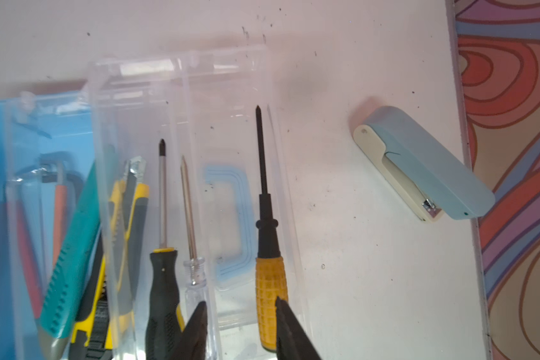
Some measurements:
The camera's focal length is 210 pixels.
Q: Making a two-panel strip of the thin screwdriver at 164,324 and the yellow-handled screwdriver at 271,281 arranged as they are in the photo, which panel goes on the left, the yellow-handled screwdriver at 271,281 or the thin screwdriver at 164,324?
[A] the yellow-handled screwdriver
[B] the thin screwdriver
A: B
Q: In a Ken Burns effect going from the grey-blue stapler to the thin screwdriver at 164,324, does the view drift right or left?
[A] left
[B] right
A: A
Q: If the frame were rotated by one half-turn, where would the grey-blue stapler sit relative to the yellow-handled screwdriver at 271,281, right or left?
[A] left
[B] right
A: A
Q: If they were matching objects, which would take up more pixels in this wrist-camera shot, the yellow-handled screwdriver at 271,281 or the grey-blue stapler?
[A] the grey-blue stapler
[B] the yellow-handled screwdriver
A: B
